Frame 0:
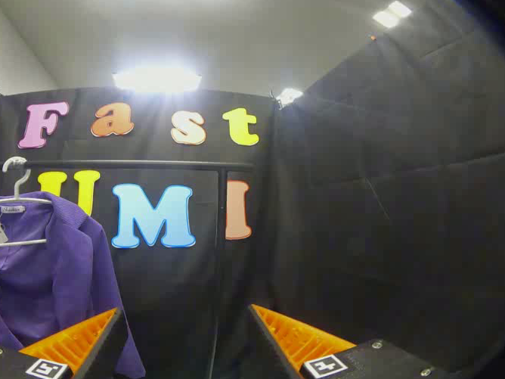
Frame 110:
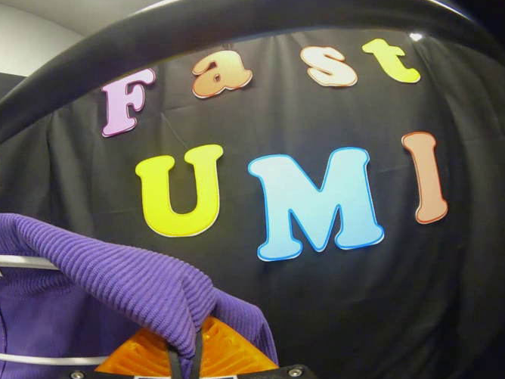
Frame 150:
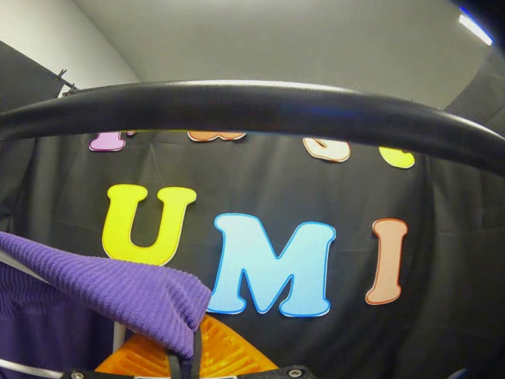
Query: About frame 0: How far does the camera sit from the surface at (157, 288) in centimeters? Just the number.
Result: 90.4
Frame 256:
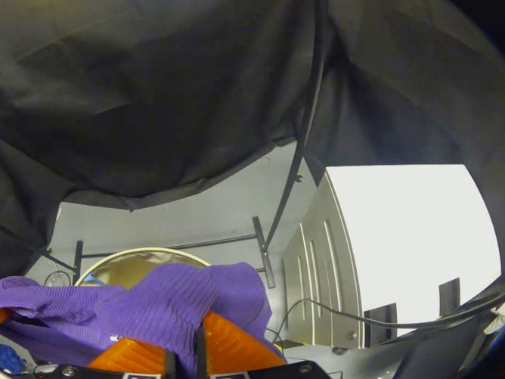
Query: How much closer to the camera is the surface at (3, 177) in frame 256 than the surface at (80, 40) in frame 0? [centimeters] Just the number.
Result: 79.6
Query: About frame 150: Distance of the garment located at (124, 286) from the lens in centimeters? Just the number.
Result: 9.6
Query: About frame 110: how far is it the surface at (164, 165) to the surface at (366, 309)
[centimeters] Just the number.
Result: 83.8
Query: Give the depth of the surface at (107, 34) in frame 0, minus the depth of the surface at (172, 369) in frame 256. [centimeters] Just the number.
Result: 140.4
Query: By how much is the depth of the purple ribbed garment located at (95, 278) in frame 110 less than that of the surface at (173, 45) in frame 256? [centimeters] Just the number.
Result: 55.3
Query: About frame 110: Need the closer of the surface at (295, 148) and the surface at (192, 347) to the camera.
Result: surface at (192, 347)
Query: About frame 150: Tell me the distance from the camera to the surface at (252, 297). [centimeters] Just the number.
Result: 59.6
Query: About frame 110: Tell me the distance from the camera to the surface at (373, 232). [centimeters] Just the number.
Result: 62.8
